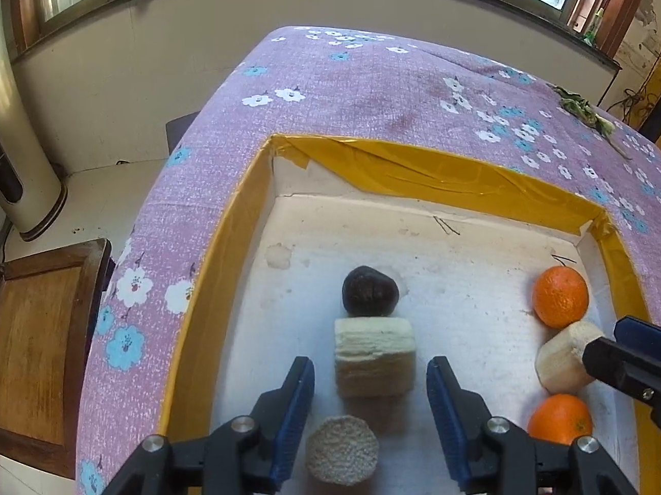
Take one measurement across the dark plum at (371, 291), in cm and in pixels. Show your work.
Real size ≈ 2.6 cm
Edges: (341, 291), (399, 291)
Size in the image = 399 - 341 = 58 px
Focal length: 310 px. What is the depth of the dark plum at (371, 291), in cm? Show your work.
Distance from the camera = focal length × real size / size in the image = 310 × 2.6 / 58 = 13.9 cm
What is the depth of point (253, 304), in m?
0.143
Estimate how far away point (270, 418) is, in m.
0.081
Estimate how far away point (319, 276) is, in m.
0.157
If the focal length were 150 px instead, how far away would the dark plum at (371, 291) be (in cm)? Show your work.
Distance from the camera = focal length × real size / size in the image = 150 × 2.6 / 58 = 6.7 cm
